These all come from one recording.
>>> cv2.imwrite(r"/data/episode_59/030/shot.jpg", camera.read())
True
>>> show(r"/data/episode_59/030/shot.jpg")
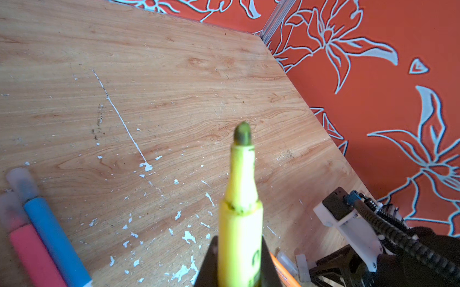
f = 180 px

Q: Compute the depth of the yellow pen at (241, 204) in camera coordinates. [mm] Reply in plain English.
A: By my estimate, the yellow pen at (241, 204) is 58 millimeters from the camera.
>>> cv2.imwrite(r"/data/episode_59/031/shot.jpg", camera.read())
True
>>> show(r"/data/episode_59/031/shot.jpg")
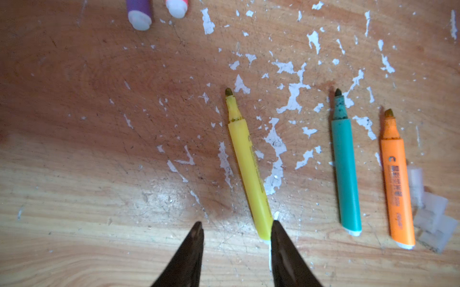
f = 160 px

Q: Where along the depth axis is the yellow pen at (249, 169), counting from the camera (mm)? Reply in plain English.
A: The estimated depth of the yellow pen at (249, 169) from the camera is 129 millimeters.
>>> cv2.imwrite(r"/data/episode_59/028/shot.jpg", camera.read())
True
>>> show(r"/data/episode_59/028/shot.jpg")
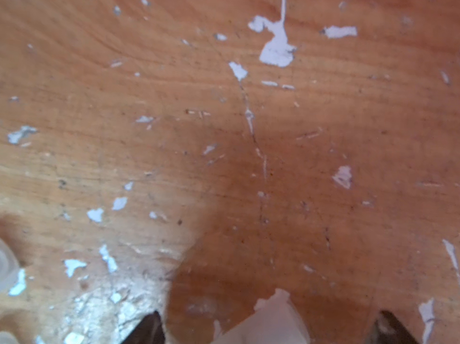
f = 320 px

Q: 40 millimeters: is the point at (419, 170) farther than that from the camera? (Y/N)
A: Y
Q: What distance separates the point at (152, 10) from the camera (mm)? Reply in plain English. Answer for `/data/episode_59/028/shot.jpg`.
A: The range from the camera to the point at (152, 10) is 99 millimeters.
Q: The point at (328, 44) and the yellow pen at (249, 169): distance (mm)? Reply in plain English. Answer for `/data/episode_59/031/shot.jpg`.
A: The direct distance between the point at (328, 44) and the yellow pen at (249, 169) works out to 131 millimeters.
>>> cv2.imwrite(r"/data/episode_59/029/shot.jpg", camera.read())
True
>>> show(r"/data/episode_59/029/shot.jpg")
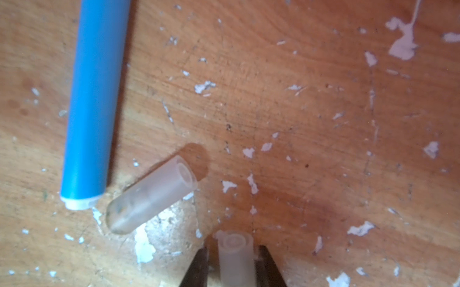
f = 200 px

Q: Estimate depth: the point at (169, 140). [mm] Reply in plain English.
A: By my estimate, the point at (169, 140) is 91 millimeters from the camera.
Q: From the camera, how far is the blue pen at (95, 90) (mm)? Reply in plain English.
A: Relative to the camera, the blue pen at (95, 90) sits at a depth of 77 millimeters.
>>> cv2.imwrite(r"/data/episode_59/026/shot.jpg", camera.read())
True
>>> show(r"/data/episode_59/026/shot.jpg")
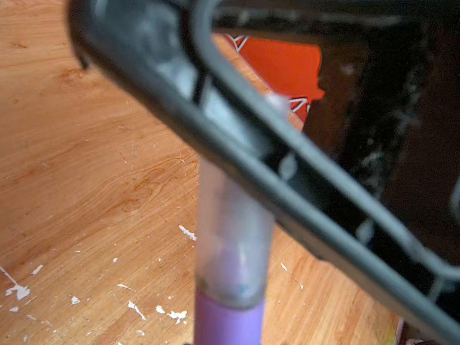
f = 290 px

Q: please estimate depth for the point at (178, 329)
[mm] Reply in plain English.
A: From where the picture was taken, the point at (178, 329) is about 281 millimeters away.
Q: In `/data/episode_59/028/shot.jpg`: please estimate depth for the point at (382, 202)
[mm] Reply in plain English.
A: The point at (382, 202) is at a depth of 100 millimeters.
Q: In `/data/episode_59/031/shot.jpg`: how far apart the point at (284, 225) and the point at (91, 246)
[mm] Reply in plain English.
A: Measured in 3D, the distance from the point at (284, 225) to the point at (91, 246) is 159 millimeters.
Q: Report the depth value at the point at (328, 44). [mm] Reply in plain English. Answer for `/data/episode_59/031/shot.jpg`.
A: The distance between the lens and the point at (328, 44) is 150 millimeters.
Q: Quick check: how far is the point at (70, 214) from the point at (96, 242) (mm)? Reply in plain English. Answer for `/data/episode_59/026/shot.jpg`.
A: Between the point at (70, 214) and the point at (96, 242), the distance is 39 millimeters.
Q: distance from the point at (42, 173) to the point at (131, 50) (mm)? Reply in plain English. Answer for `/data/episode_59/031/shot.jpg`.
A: Between the point at (42, 173) and the point at (131, 50), the distance is 109 millimeters.
